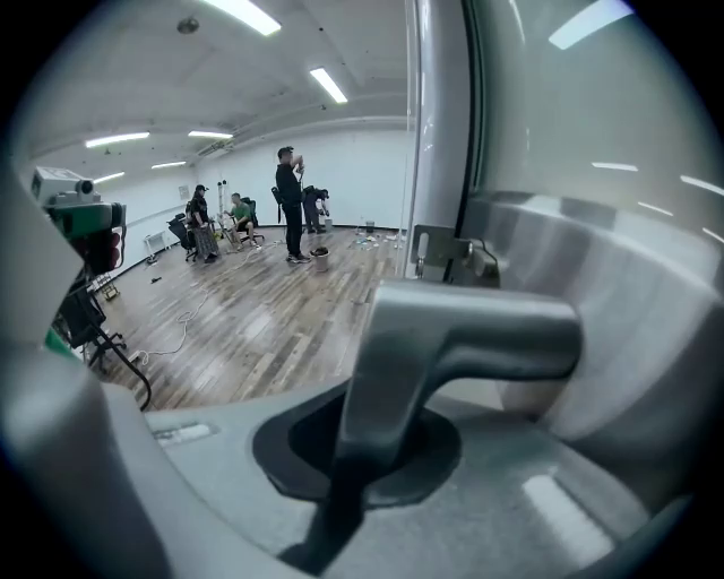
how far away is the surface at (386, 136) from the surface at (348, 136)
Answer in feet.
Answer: 2.8 feet.
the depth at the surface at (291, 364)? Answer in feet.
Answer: 3.5 feet.
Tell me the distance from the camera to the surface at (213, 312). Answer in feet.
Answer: 4.8 feet.
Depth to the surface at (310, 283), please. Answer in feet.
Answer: 6.5 feet.
